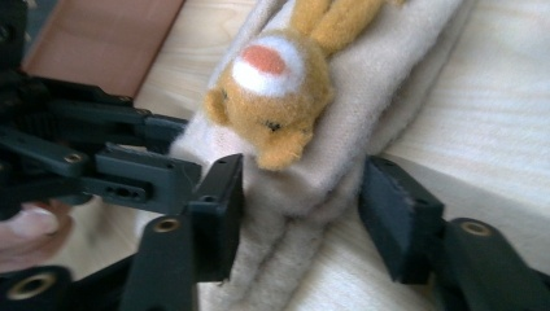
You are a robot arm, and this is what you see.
Next: depth of the surface at x=298, y=263 minus depth of the surface at x=289, y=47. In cm, please. 2.8 centimeters
What is the distance between the camera and the surface at x=463, y=139 in cm? 9.7 centimeters
How far into the scene is the surface at x=402, y=86, counting from the camera in cm? 10.6 centimeters
How far does the surface at x=298, y=263 sit from the surface at x=402, y=86 in cm? 7.9 centimeters
Say the depth of the surface at x=409, y=258. In cm, please. 6.9 centimeters
Camera-to-surface at x=413, y=141 range in cm? 10.6 centimeters
Taking 9 centimeters as the threshold, is the surface at x=409, y=197 beyond it from the camera? Write 1 for yes and 0 for no. 0
Please compute the straight-line distance between the surface at x=409, y=258 and the surface at x=463, y=139. In cm, please. 5.3 centimeters
